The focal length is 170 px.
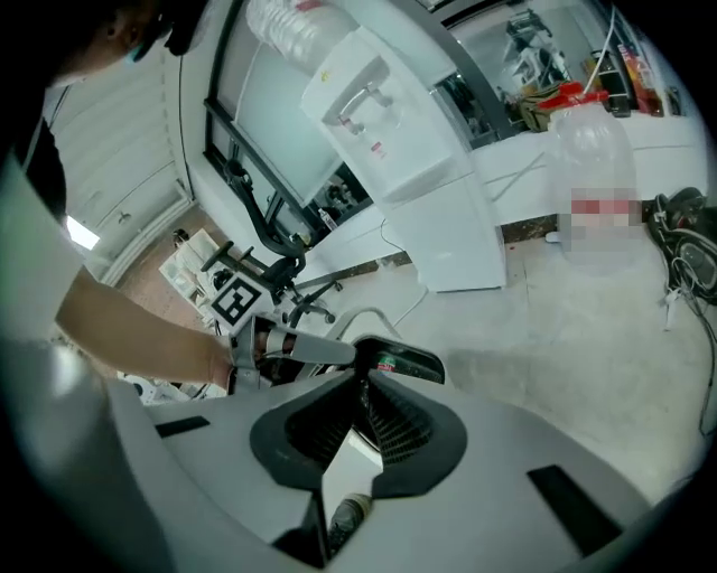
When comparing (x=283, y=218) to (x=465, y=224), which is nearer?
(x=465, y=224)

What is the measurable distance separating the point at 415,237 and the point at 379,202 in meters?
0.17

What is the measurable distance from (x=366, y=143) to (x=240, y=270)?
34.67 inches

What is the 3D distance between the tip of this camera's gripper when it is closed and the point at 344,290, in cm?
126.3

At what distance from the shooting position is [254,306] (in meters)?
0.17

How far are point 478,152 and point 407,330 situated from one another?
877 mm

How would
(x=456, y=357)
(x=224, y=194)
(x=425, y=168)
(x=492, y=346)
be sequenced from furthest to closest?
(x=224, y=194) > (x=456, y=357) > (x=492, y=346) > (x=425, y=168)

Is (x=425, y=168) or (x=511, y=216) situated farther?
(x=511, y=216)

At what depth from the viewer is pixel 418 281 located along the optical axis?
83.6 cm

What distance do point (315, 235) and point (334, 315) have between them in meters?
0.84

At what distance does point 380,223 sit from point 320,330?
0.79m

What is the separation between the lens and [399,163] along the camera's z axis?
1.317 ft

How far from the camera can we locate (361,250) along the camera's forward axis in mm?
1171

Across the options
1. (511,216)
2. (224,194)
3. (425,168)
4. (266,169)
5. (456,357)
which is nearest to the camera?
(425,168)

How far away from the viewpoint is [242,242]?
2342 millimetres

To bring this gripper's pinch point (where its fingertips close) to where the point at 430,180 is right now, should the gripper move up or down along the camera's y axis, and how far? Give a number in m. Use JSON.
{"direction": "up", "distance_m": 0.320}

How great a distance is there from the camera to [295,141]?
3.532 feet

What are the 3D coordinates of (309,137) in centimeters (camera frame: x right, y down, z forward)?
(-40.9, -114.7, 100.4)

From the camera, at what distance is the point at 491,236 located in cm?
39.2

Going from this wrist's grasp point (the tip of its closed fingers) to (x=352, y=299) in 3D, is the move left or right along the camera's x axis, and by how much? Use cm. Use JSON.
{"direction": "left", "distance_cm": 6.9}

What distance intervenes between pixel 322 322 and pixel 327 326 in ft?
0.32

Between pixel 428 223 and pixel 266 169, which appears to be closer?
pixel 428 223

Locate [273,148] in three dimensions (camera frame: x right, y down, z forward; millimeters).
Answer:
(-833, -1297, 1200)

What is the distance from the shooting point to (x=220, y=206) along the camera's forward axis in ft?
6.09

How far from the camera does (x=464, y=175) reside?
12.66 inches

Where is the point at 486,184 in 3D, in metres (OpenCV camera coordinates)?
(0.478, -0.401, 0.509)

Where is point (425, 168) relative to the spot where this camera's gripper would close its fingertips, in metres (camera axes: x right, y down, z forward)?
(0.154, -0.337, 0.235)
